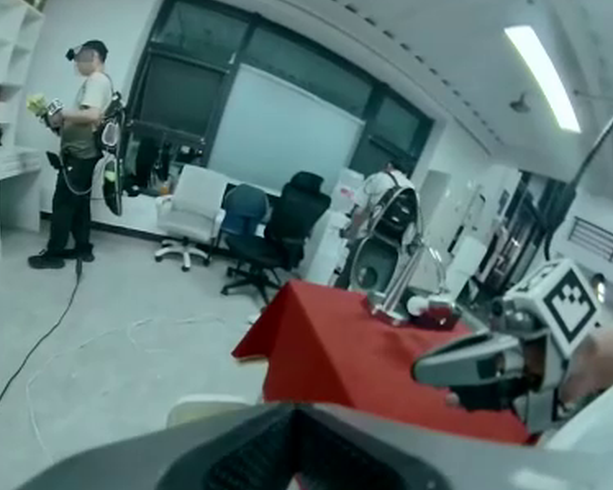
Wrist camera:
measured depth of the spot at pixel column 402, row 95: 3.06 m.
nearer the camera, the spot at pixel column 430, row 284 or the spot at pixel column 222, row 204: The spot at pixel column 222, row 204.
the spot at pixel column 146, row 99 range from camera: 2.10 m.
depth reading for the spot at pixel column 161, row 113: 2.20 m.
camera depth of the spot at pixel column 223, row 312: 1.67 m.
